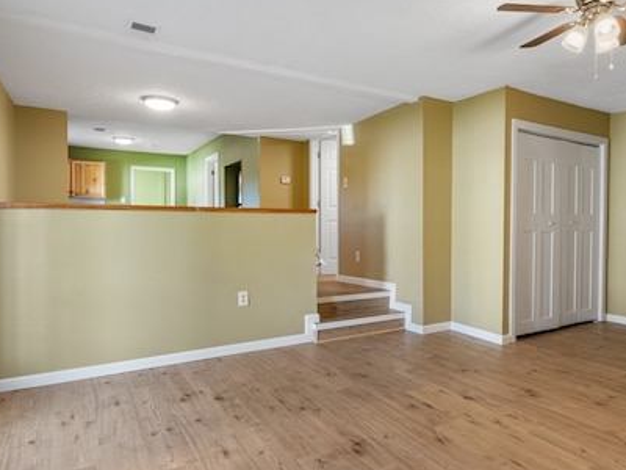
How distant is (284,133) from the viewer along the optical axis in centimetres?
653

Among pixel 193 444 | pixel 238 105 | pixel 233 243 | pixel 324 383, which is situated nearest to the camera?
pixel 193 444

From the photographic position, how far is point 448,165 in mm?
4407

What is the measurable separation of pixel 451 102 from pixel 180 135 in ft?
14.1

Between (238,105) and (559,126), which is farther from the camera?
(238,105)

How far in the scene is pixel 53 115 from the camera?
5.44 metres

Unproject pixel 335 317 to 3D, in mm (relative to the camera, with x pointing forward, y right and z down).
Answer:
(4439, 260, 823)

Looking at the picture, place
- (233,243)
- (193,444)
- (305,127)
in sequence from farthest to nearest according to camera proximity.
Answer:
(305,127), (233,243), (193,444)

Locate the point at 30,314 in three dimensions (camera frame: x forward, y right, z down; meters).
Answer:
(3.40, -1.89, 0.54)

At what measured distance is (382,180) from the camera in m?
4.93

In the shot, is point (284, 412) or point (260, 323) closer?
point (284, 412)

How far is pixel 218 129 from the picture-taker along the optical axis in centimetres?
626

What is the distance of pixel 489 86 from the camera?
382 centimetres

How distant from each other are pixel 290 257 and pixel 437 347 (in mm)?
1571

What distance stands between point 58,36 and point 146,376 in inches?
95.7

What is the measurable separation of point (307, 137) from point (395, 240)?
2.70 m

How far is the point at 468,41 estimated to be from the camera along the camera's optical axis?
2887 mm

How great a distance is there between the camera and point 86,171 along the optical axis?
810 cm

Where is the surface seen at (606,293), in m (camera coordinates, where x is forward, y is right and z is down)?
(4.60, 3.40, 0.68)

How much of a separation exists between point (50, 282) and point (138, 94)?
6.93 feet

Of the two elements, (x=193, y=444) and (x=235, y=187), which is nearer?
(x=193, y=444)

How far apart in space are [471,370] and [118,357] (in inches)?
105

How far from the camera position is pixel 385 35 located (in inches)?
114
